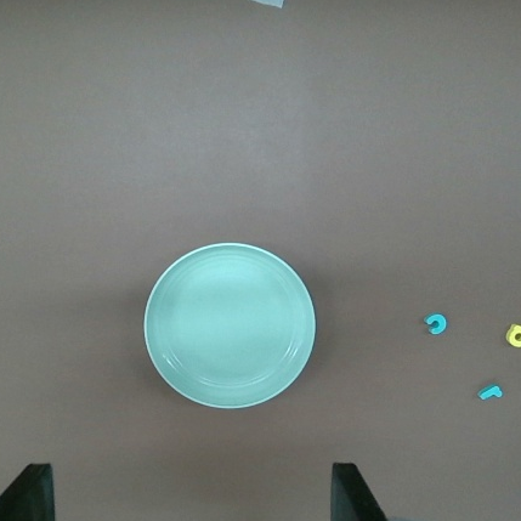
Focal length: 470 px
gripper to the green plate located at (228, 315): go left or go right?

The answer is right.

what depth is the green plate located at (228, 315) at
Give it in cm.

Roughly 56.0 cm from the viewpoint.

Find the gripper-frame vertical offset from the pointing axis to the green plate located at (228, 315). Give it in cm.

Estimate: 0.4 cm up.

